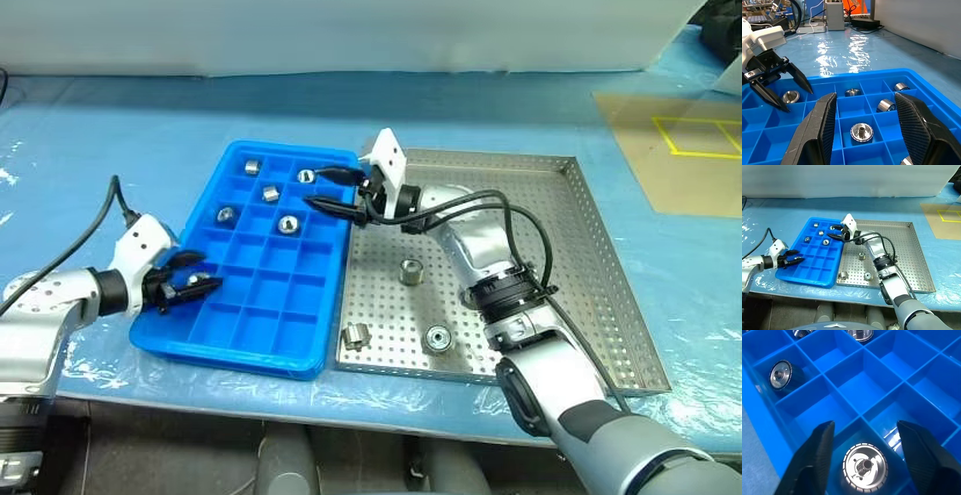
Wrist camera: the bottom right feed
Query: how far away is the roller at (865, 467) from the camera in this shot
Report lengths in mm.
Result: Approx. 97 millimeters.
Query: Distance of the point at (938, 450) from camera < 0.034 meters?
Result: Nope.
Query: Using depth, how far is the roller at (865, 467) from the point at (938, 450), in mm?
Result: Approx. 51 millimeters.
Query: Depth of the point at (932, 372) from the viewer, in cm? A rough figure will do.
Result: Approx. 15 centimeters.
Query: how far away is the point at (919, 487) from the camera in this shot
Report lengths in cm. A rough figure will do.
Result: Approx. 7 centimeters.
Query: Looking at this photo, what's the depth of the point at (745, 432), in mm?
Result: Approx. 150 millimeters.
